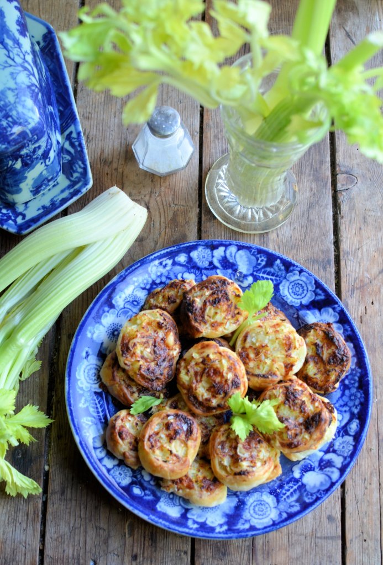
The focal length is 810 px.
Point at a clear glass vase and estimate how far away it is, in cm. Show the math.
Location: (254, 175)
Edges: (244, 232), (274, 75)
Size in the image = sqrt((274 - 244)**2 + (232 - 75)**2) = 160 px
True size ~ 13.5 cm
Depth = focal length * true size / size in the image = 810 * 13.5 / 160 = 68.3 cm
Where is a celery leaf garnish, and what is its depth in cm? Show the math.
Location: (254, 303)
Edges: (230, 345), (267, 280)
Size in the image = sqrt((267 - 230)**2 + (345 - 280)**2) = 75 px
True size ~ 6.0 cm
Depth = focal length * true size / size in the image = 810 * 6.0 / 75 = 64.8 cm
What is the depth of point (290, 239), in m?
0.75
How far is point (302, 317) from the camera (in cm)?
70.0
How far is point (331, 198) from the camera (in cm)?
76.1
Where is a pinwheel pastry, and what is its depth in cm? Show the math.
Location: (149, 348)
Edges: (148, 310), (150, 390)
Size in the image = sqrt((150 - 148)**2 + (390 - 310)**2) = 80 px
True size ~ 6.4 cm
Depth = focal length * true size / size in the image = 810 * 6.4 / 80 = 64.8 cm
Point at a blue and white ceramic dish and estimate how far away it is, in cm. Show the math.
Location: (294, 475)
Edges: (120, 275), (312, 510)
Size in the image = sqrt((312 - 120)**2 + (510 - 275)**2) = 303 px
True size ~ 25.0 cm
Depth = focal length * true size / size in the image = 810 * 25.0 / 303 = 66.8 cm
